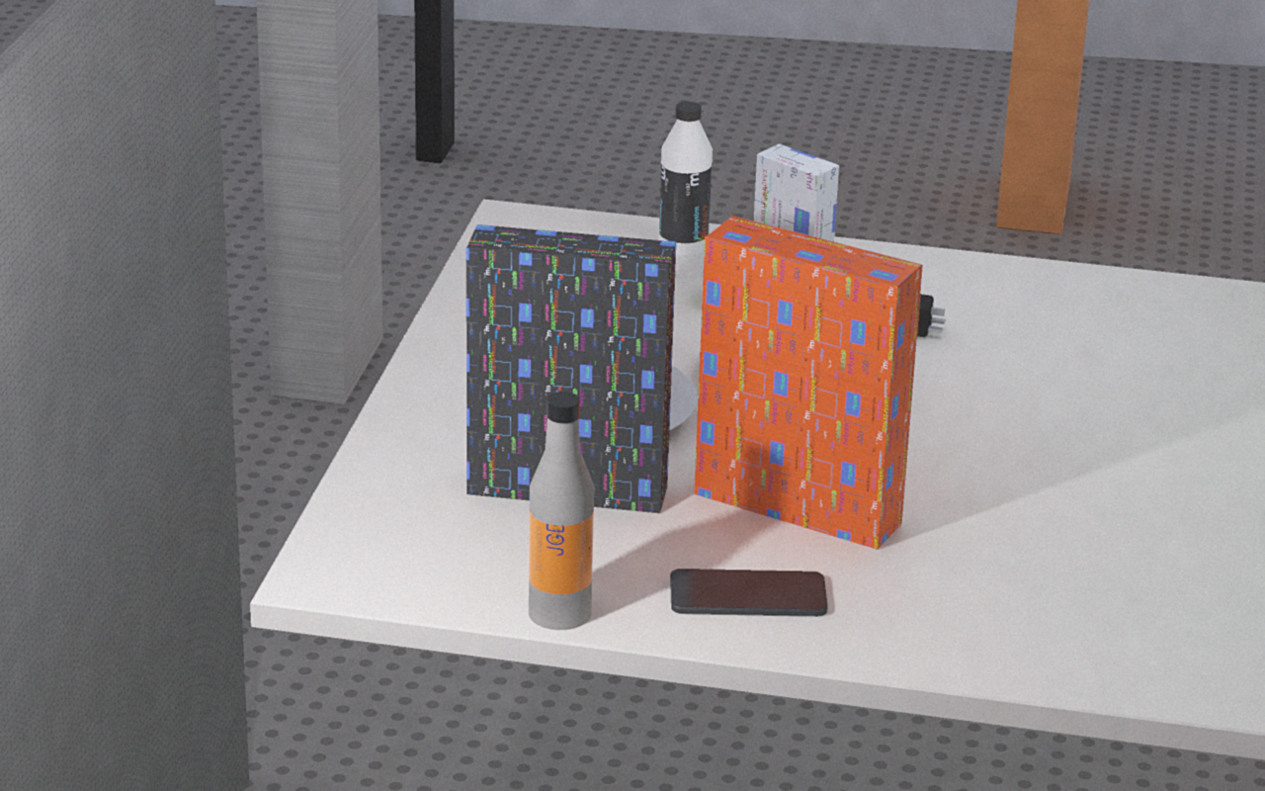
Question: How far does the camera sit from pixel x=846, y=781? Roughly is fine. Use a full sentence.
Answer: Pixel x=846, y=781 is at a depth of 14 feet.

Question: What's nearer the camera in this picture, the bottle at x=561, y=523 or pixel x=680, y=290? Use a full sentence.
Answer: Between the bottle at x=561, y=523 and pixel x=680, y=290, the one that comes first in depth is the bottle at x=561, y=523.

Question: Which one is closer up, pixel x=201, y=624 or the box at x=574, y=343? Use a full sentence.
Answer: Between pixel x=201, y=624 and the box at x=574, y=343, the one closer to the camera is the box at x=574, y=343.

